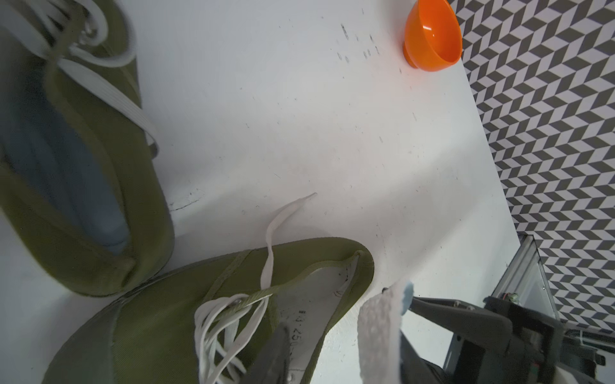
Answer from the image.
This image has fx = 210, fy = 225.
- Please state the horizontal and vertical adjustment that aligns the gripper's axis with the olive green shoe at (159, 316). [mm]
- Shift 122 mm to the left and 62 mm down.
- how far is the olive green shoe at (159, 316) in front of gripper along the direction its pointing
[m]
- That'd be 0.047 m.
